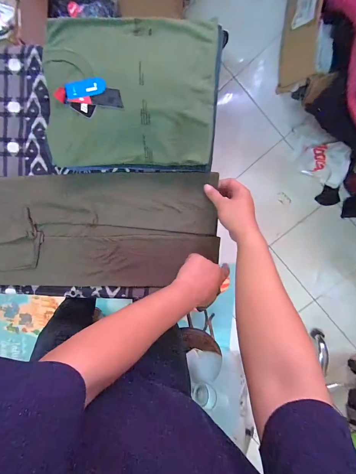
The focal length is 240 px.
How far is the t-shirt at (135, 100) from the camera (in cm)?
48.6
